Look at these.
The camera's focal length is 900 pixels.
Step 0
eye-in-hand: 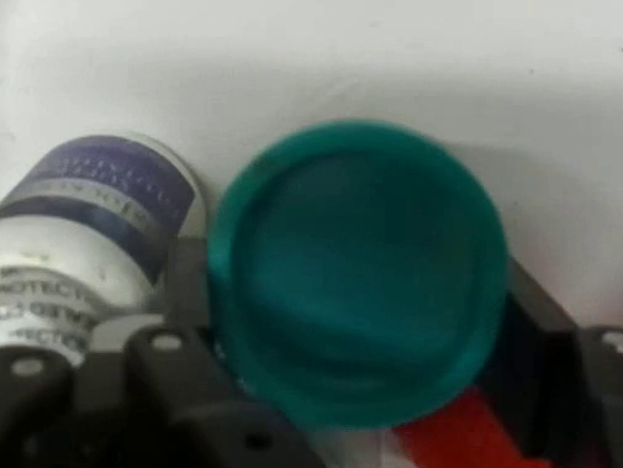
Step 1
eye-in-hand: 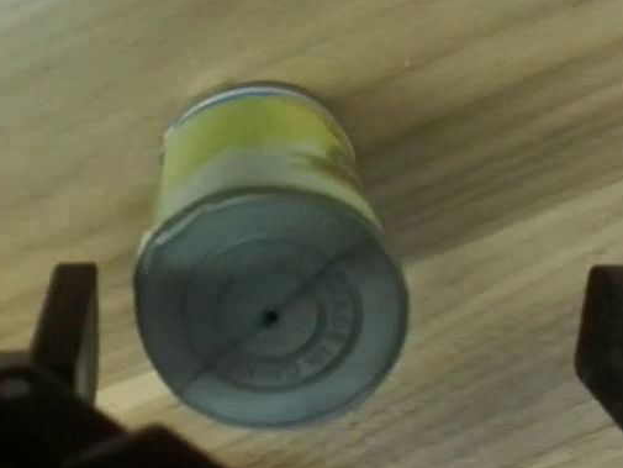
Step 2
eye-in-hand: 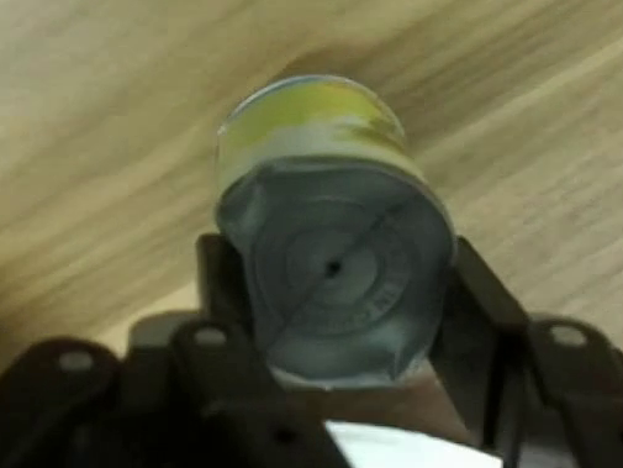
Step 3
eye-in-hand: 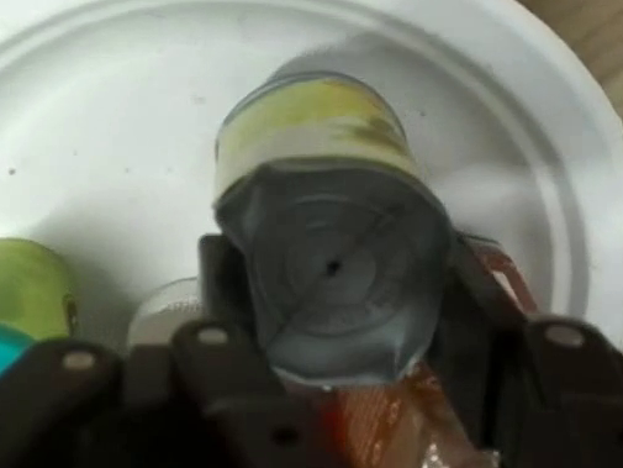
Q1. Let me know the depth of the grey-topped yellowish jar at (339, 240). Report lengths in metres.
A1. 0.161 m

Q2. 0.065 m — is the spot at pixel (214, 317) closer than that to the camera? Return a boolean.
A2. False

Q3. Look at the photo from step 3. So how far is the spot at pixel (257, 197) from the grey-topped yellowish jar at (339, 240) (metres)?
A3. 0.016 m

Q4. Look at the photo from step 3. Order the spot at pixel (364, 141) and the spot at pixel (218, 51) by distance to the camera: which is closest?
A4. The spot at pixel (364, 141)

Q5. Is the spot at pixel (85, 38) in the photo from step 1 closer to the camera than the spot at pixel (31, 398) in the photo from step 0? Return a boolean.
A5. False

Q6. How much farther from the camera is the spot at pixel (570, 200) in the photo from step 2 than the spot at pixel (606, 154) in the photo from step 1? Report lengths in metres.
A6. 0.045 m

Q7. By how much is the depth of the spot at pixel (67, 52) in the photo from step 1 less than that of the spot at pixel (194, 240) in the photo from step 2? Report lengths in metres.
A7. 0.055 m

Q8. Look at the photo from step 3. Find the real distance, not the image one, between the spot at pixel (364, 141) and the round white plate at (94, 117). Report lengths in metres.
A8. 0.083 m

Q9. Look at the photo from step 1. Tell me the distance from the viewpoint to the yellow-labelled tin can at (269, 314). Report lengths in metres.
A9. 0.151 m

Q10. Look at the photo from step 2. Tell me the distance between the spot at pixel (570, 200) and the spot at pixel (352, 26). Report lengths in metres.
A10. 0.078 m

